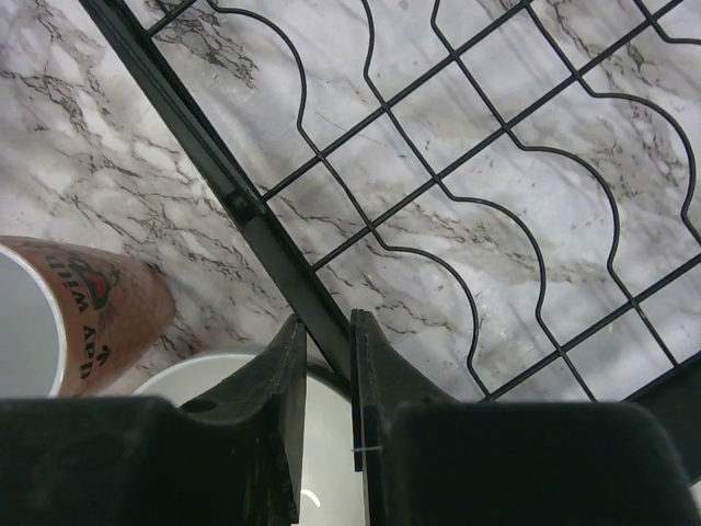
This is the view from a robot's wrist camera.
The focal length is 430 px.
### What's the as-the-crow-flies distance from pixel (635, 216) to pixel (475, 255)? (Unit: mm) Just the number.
76

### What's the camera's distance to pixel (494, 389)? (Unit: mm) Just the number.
206

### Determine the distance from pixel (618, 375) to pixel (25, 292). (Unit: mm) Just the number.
246

